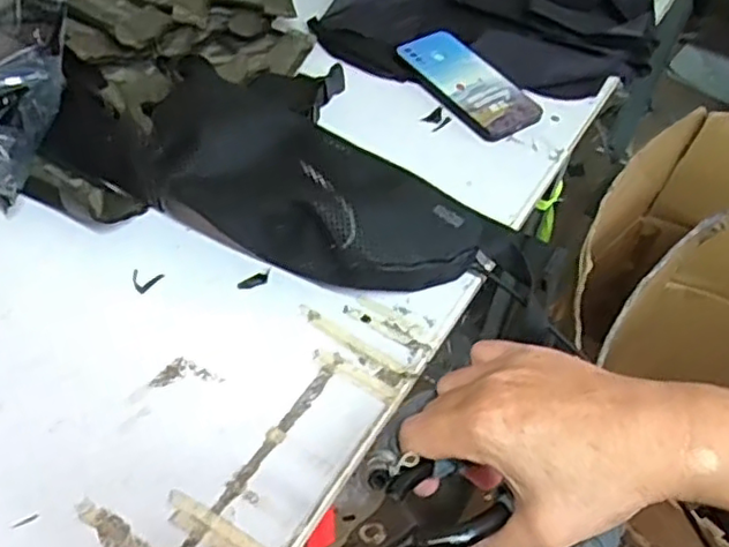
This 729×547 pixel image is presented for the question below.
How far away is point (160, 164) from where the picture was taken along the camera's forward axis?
564 mm

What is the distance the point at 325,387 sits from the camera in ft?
1.680

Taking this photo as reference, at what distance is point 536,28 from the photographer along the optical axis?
2.586 ft

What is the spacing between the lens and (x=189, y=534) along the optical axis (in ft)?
1.449

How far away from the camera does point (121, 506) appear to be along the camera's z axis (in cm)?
44.7

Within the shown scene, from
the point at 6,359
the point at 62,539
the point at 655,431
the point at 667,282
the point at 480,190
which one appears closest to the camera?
the point at 655,431

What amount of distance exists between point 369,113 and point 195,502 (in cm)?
41.9

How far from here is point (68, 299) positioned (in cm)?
54.0

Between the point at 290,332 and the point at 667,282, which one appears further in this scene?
the point at 667,282

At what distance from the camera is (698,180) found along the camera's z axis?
1.216 m

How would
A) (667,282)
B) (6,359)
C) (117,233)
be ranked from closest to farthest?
(6,359), (117,233), (667,282)

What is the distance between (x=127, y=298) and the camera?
546 millimetres

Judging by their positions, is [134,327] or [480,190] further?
[480,190]

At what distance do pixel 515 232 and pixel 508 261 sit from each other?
4.6cm

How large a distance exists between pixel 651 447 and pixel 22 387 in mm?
402

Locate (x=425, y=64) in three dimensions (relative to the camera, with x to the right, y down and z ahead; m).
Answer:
(0.063, -0.219, 0.748)

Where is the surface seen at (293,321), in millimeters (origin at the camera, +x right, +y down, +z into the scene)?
(-54, 37, 548)

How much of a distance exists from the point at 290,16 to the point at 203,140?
0.258 metres

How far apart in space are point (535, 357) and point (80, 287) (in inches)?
14.20

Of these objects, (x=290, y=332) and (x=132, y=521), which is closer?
(x=132, y=521)

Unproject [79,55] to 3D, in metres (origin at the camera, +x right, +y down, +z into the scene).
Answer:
(-0.238, -0.181, 0.595)

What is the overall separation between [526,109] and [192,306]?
389 mm

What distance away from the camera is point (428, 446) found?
346 mm
